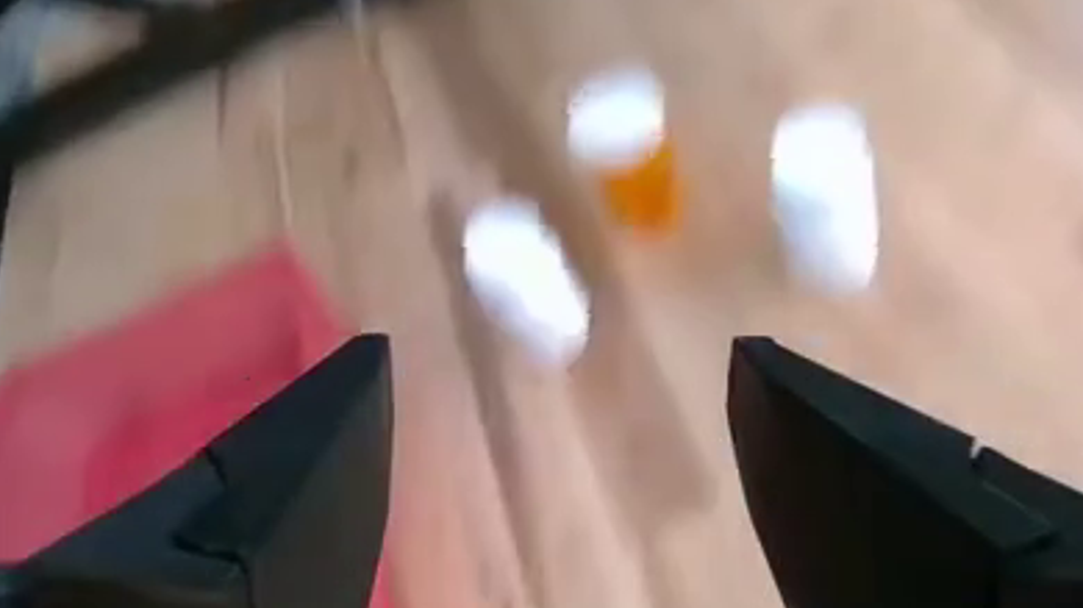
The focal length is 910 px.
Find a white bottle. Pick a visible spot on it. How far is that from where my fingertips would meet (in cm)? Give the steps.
Where the fingertips would meet: pixel (570, 368), depth ~ 10.9 cm
White bottle: pixel (826, 201), depth ~ 35.6 cm
Forward = object depth - fingertip depth = 35.6 - 10.9 = 24.7 cm
Right of the fingertips ~ 12.5 cm
Down from the fingertips ~ -2.4 cm
Straight-line distance = sqrt(forward**2 + right**2 + down**2) = sqrt(24.7**2 + 12.5**2 + (-2.4)**2) = 27.8 cm
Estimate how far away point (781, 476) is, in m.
0.090
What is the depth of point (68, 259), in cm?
62.4
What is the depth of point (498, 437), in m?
0.418
